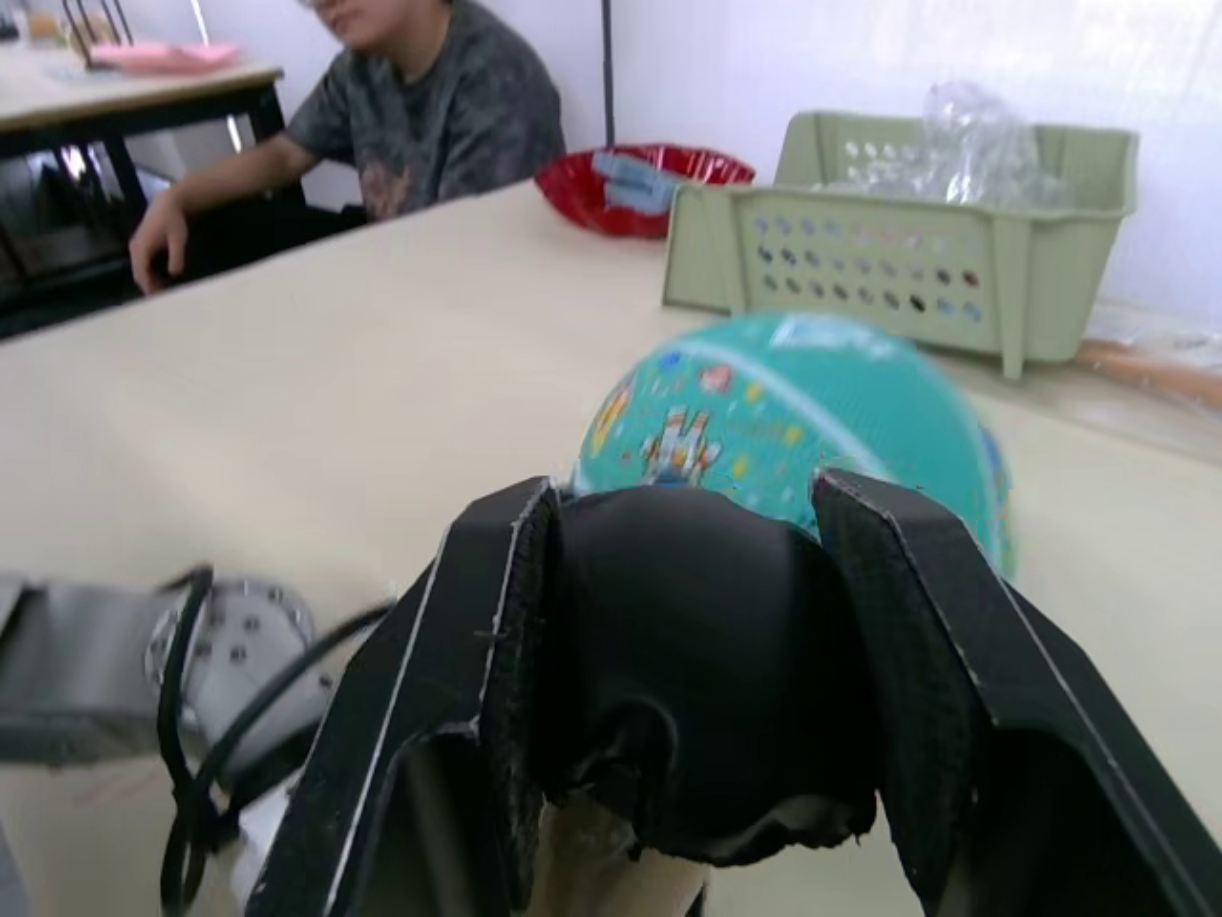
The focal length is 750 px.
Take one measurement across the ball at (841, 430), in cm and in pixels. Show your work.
Physical span ≈ 14.5 cm
Edges: (615, 387), (1005, 462)
Apparent span = √((1005 - 615)² + (462 - 387)²) = 397 px
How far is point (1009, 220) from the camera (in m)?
0.467
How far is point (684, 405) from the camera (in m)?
0.258
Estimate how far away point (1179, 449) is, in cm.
44.5
